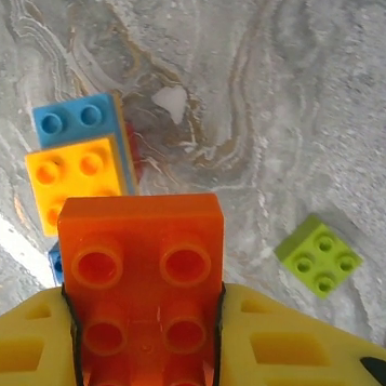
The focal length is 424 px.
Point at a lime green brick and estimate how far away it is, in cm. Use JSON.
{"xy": [318, 255], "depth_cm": 22.8}
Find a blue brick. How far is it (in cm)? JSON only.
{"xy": [77, 118], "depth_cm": 16.8}
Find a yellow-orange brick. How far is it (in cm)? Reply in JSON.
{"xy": [77, 179], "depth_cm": 15.3}
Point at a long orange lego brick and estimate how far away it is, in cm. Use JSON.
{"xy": [142, 271], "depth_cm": 8.5}
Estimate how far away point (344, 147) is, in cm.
23.9
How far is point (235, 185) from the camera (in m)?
0.246
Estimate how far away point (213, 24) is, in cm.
23.6
